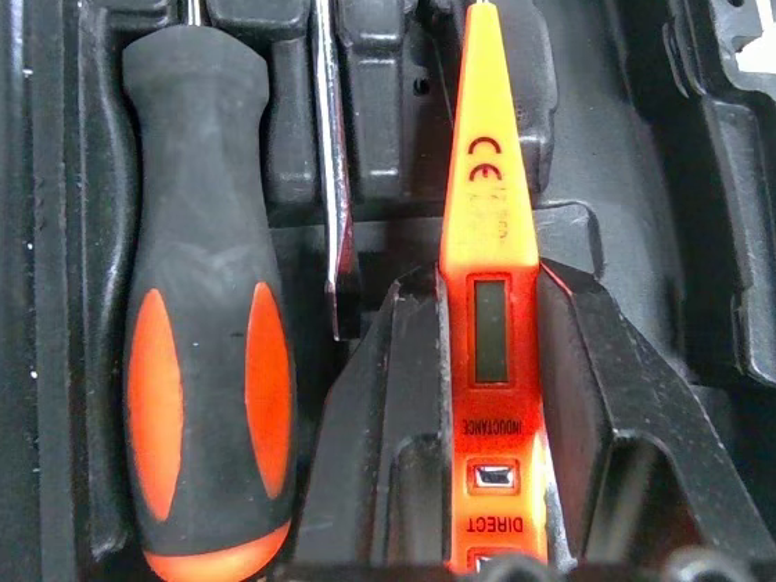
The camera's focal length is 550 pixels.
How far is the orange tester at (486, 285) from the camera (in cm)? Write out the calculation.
Actual size ≈ 1.4 cm
Endpoints: (447, 287), (536, 284)
Size in pixels = √((536 - 447)² + (287 - 284)²) = 89 px
Depth = focal length · actual size / size in pixels = 550 · 1.4 / 89 = 8.7 cm
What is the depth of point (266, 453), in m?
0.08
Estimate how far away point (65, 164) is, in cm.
8.3
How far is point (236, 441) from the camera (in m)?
0.08
